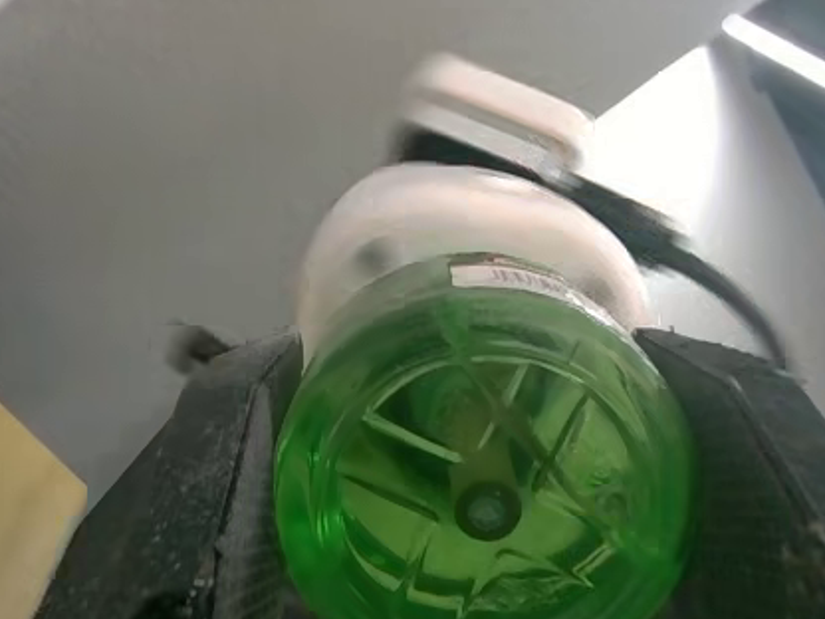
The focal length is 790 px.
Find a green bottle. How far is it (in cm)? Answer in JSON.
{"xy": [484, 504], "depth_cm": 8.1}
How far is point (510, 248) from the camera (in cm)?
12.0
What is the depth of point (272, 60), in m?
0.664
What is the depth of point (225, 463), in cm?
6.8
